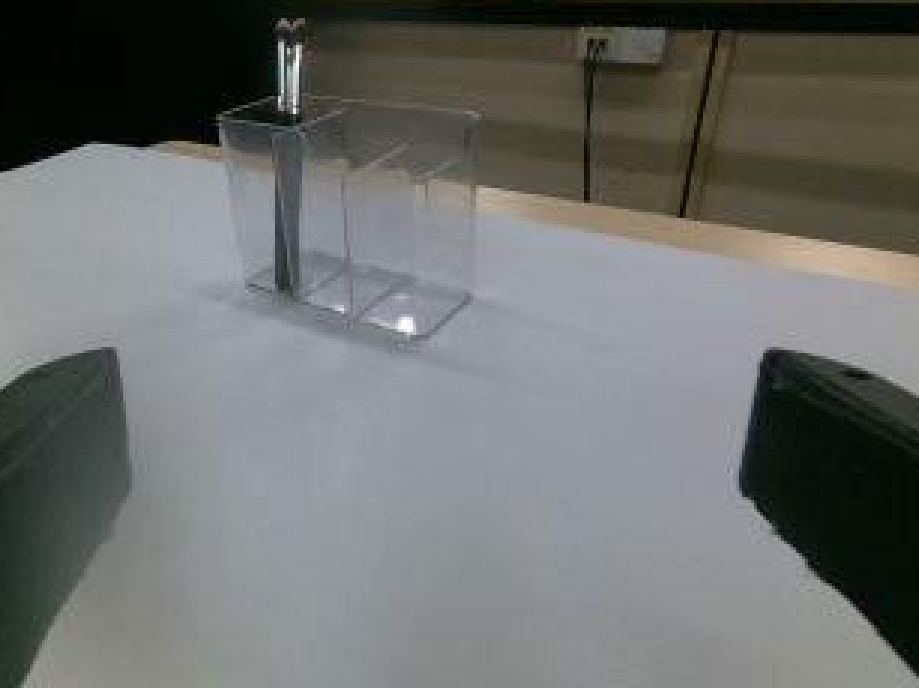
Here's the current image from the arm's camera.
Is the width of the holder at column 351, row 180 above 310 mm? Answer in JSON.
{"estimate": false}
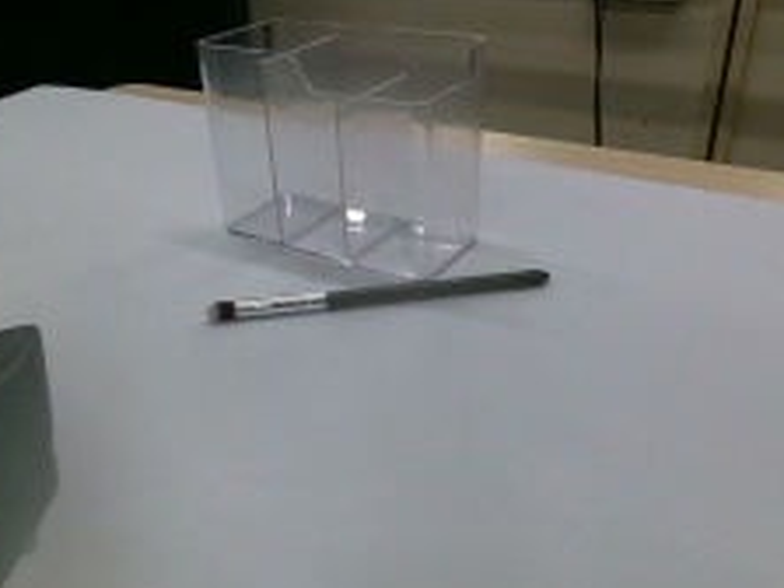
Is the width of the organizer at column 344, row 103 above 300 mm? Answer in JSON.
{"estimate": false}
